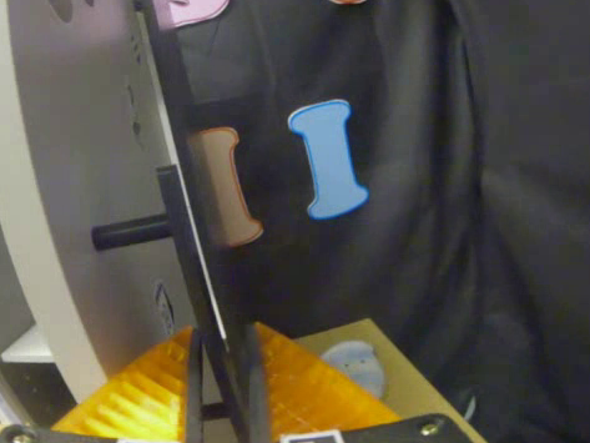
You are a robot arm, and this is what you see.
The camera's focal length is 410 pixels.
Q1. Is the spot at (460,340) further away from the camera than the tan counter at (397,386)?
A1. Yes.

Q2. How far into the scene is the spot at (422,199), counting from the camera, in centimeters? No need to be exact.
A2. 107 cm.

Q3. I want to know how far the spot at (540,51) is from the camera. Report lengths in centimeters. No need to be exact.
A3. 78 cm.

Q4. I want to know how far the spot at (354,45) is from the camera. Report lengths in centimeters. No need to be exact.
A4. 94 cm.

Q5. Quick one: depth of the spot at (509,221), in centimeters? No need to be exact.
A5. 105 cm.

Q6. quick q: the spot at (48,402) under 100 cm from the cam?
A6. Yes.

